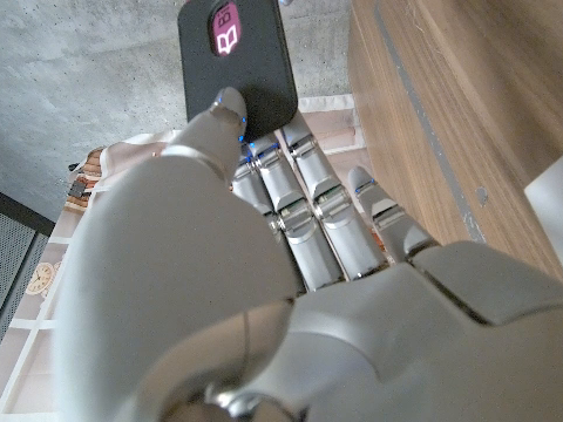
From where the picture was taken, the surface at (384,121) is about 50.4cm away.
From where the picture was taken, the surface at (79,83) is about 82.9cm away.
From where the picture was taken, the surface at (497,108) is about 21.4cm away.
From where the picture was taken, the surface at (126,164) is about 83.6cm away.
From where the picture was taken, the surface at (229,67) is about 14.5cm away.
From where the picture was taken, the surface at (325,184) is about 12.1cm away.
